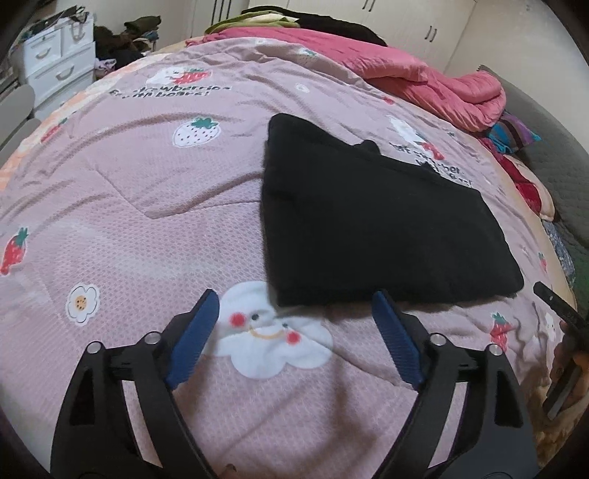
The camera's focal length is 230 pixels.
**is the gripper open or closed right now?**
The gripper is open, with its two jaws spread well apart.

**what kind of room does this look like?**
a bedroom

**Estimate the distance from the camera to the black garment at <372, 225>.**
0.214 metres.

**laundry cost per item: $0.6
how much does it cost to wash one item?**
$0.6 per item

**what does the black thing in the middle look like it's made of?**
It looks like it's made of soft fabric.

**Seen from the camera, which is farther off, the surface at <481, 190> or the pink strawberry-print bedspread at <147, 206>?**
The surface at <481, 190>.

